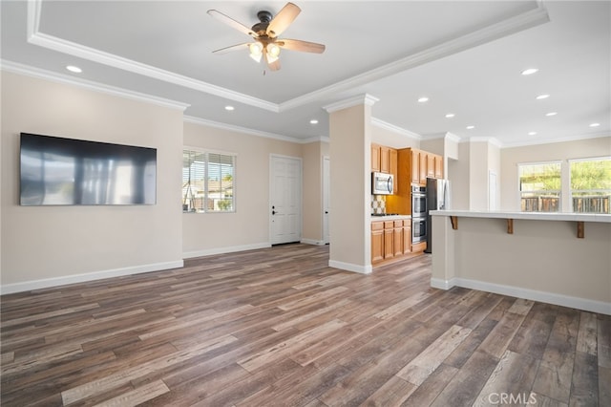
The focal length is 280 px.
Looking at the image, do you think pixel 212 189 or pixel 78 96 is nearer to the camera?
pixel 78 96

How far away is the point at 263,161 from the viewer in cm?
720

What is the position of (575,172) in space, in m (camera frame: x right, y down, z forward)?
(7.33, -0.84, 7.71)

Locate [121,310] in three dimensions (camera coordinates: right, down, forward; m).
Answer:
(-2.01, 1.17, 3.10)

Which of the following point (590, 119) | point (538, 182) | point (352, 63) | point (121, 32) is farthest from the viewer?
point (538, 182)

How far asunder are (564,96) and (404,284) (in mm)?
4277

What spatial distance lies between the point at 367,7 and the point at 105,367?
3.75 m

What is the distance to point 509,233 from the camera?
3508 millimetres

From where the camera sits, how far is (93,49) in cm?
346

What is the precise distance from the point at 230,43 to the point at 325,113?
98.2 inches

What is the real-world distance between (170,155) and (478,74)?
4.99 meters

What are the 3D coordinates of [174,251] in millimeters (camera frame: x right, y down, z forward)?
(-2341, 860, 5059)

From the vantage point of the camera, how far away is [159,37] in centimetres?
321

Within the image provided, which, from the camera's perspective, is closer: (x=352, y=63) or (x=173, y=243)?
(x=352, y=63)

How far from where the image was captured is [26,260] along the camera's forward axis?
3.72 metres

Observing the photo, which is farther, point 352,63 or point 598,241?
point 352,63

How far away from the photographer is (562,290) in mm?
3176

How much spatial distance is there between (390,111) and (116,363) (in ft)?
17.9

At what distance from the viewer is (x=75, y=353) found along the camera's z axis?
2.25m

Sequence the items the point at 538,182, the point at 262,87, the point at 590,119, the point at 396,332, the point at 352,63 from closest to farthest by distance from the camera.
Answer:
the point at 396,332
the point at 352,63
the point at 262,87
the point at 590,119
the point at 538,182

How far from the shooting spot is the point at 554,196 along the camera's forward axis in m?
8.02

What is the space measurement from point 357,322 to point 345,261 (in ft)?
7.00

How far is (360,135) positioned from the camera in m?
4.71
